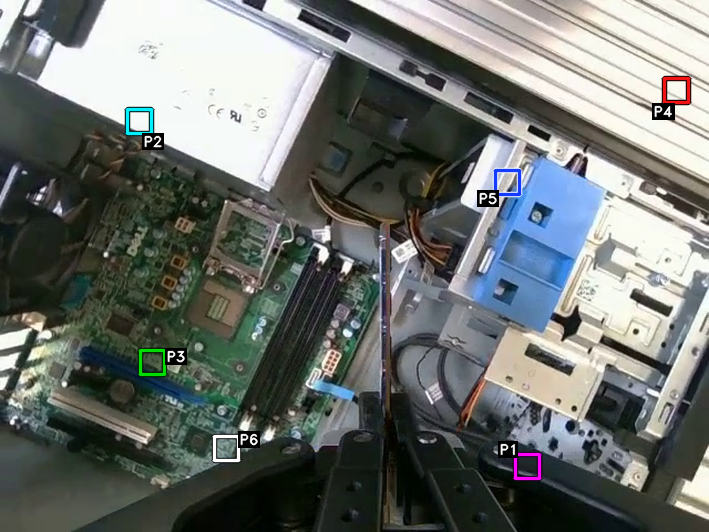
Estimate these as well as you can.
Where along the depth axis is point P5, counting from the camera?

0.227 m.

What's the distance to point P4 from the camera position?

0.218 m.

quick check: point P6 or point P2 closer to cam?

Point P2.

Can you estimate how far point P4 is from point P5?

0.094 m.

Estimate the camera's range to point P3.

0.365 m.

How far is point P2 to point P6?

0.271 m.

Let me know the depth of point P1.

0.099 m.

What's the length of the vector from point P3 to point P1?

0.340 m.

